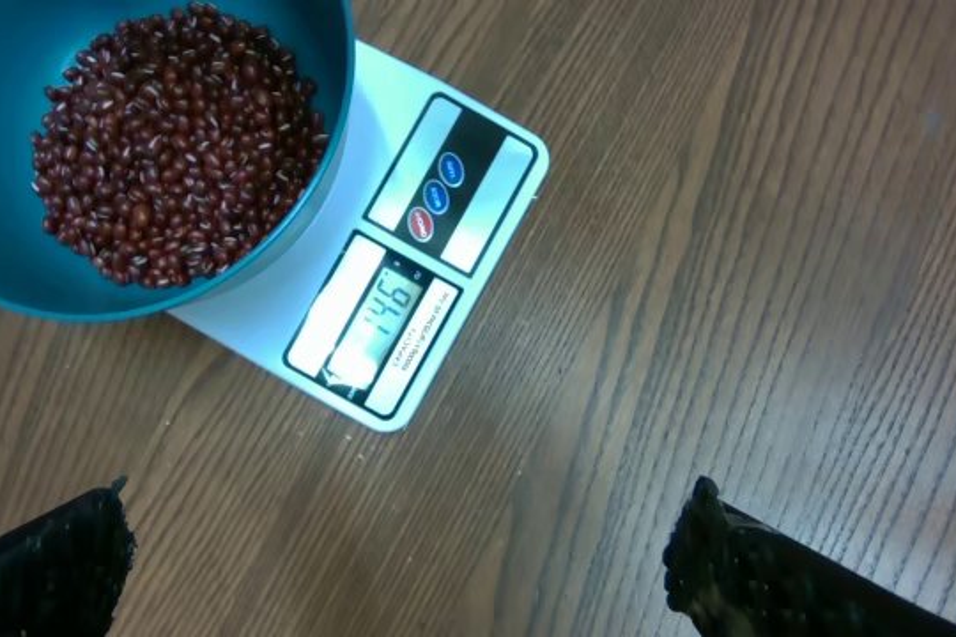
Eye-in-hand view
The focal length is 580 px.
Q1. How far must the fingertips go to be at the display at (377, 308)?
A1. It measures 16.4 cm.

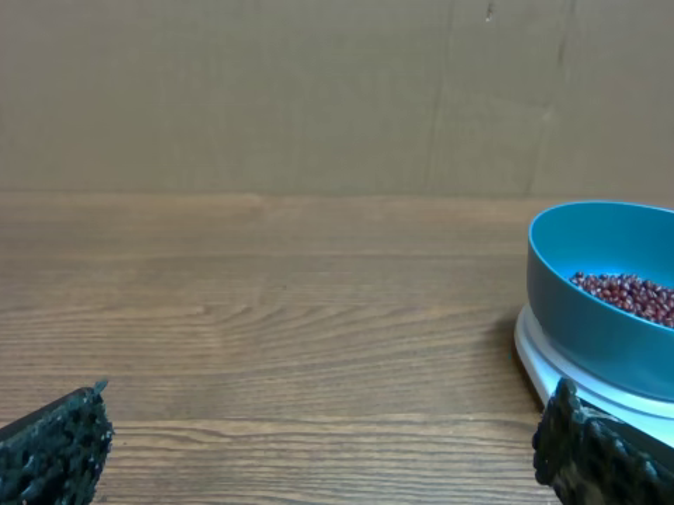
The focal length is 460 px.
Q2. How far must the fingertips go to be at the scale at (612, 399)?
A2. It measures 25.2 cm.

